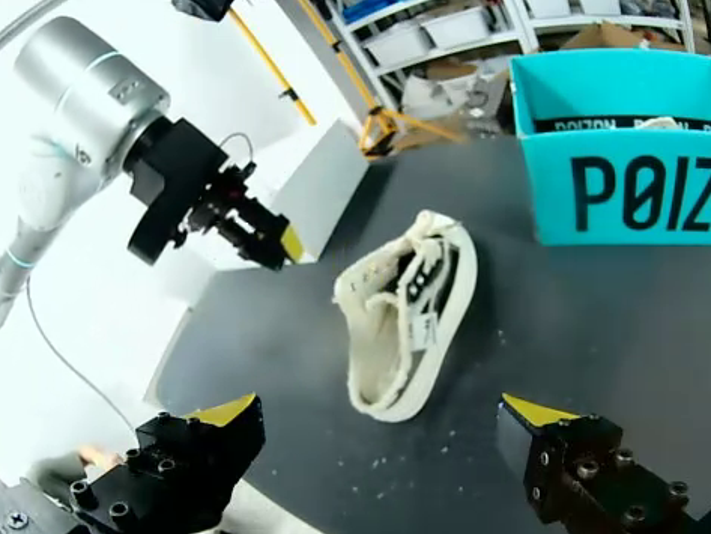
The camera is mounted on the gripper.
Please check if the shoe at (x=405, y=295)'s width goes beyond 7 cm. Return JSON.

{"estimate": true}

